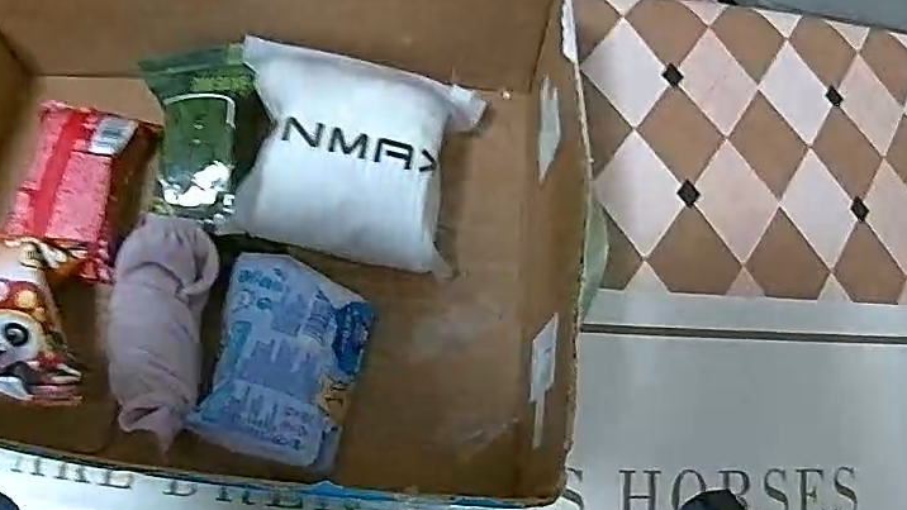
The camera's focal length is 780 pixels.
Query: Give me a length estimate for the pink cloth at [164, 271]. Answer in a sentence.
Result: The actual length of the pink cloth at [164, 271] is close to 9.7 cm.
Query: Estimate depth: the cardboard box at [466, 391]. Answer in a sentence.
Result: The cardboard box at [466, 391] appears at a camera distance of 36.2 cm.
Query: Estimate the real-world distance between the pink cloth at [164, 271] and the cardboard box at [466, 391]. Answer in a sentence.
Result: The actual distance between the pink cloth at [164, 271] and the cardboard box at [466, 391] is close to 15.2 cm.
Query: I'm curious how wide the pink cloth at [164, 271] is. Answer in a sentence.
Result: The width of the pink cloth at [164, 271] is 4.3 cm.
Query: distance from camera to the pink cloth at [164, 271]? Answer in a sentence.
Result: From the viewpoint of this photo, the pink cloth at [164, 271] is 35.5 cm away.
